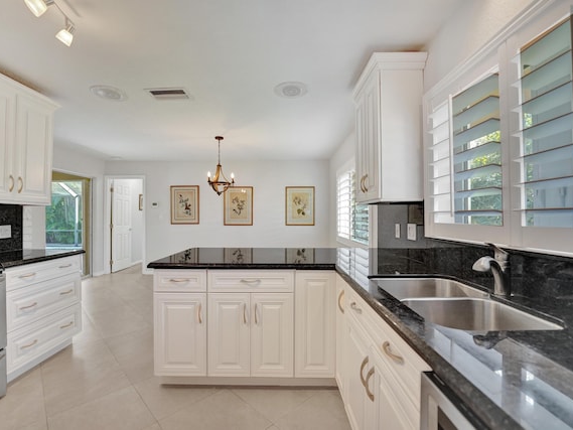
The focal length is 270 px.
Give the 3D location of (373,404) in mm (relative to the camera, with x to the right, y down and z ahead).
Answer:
(363, 797, 1158)

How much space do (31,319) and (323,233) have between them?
4647 mm

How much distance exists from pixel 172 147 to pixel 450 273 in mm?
4435

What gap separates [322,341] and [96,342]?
7.54 ft

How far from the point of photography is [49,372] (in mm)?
2153

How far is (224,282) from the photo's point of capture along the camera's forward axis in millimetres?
1903

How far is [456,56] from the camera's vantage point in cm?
159

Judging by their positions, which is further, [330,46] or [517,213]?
[330,46]

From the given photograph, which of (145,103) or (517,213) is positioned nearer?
(517,213)

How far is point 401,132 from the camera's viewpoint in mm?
1860

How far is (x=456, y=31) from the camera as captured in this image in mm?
1595

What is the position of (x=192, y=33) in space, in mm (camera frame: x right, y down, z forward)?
(-602, -1160, 1733)

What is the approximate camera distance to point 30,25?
1.65m

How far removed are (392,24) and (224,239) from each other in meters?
4.86

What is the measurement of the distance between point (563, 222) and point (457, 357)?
0.67 metres

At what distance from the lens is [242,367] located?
1919 millimetres

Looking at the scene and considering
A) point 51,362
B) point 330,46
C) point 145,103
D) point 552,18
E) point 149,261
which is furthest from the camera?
point 149,261

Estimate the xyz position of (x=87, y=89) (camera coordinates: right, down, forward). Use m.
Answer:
(-1.85, -1.17, 2.48)

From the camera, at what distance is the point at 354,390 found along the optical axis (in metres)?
1.44

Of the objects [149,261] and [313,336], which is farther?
[149,261]

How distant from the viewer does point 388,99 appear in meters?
1.86

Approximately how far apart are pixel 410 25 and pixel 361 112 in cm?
63

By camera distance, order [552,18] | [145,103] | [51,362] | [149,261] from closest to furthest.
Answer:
[552,18], [51,362], [145,103], [149,261]
